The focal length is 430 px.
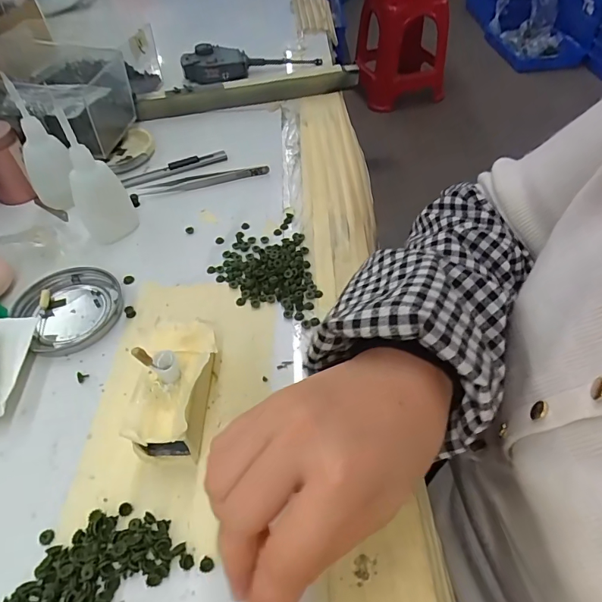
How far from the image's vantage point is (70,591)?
207 mm

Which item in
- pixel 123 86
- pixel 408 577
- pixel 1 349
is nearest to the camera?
pixel 408 577

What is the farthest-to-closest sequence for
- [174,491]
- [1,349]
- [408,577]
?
[1,349] → [174,491] → [408,577]

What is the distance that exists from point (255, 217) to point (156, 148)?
0.17 m

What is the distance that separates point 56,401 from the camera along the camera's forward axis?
0.917ft

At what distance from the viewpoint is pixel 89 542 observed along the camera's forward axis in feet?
0.72

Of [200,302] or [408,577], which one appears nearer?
[408,577]

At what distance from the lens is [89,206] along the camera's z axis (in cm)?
35.9

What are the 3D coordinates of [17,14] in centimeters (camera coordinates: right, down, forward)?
(-36.7, -37.2, 55.3)

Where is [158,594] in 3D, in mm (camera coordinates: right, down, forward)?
(-70, 145, 210)

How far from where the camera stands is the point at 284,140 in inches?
18.86

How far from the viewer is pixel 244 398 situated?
27.6cm

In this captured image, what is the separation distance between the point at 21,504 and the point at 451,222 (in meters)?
0.33

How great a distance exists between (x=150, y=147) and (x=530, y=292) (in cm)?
39.6

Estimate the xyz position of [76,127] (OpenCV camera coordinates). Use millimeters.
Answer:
(-238, -183, 451)

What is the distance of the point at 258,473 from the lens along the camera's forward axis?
6.77 inches

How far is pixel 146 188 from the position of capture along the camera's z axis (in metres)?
0.42

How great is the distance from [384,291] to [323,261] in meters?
0.11

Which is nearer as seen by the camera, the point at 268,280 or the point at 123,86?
the point at 268,280

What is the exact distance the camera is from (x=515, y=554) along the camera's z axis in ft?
0.83

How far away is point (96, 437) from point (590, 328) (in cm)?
28.1

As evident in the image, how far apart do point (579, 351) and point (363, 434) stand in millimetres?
123
